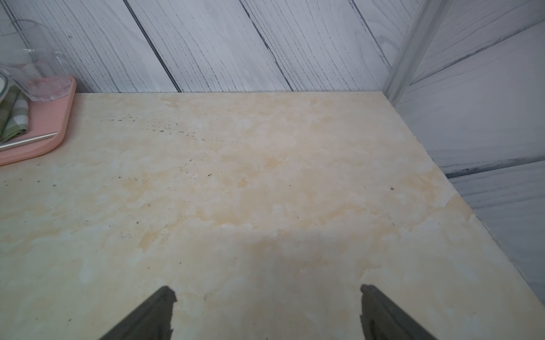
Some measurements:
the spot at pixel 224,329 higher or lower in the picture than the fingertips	Lower.
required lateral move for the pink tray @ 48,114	Left.
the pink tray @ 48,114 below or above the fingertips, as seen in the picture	Above.
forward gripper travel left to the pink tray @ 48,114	10 in.
